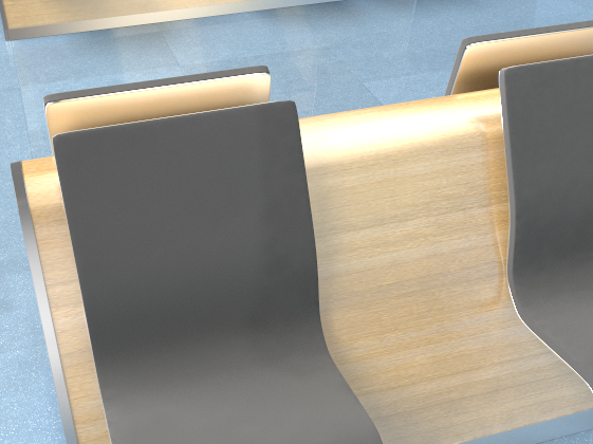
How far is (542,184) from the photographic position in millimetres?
2108

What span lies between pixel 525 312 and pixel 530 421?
1.08ft

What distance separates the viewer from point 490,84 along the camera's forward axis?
2336mm

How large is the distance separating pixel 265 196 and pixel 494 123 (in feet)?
1.89

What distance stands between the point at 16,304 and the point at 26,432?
0.59 metres

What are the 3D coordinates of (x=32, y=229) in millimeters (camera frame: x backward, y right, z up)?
(-1889, -528, -17)

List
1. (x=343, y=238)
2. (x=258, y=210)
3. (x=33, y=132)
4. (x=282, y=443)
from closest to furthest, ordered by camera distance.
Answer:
(x=282, y=443) → (x=258, y=210) → (x=343, y=238) → (x=33, y=132)

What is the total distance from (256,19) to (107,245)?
338 centimetres

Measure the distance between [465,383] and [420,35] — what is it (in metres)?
2.90

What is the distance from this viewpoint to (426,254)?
7.01 feet

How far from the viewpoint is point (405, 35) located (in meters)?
4.80

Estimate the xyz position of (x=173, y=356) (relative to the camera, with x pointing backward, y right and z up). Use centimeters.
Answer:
(-197, -26, -29)

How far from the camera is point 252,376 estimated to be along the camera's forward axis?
197 centimetres

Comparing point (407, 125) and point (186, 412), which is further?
point (407, 125)

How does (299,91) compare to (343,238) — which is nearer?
(343,238)

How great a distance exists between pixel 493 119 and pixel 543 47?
0.93 ft

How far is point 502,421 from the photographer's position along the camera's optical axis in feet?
7.45

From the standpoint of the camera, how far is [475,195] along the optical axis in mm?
2146

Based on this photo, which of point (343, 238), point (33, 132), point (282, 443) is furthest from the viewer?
point (33, 132)

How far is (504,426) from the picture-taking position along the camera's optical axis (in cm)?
227

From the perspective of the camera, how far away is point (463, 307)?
2186 millimetres

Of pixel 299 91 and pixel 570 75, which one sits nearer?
pixel 570 75

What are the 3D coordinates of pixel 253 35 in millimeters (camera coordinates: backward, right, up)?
(-4844, -220, 949)
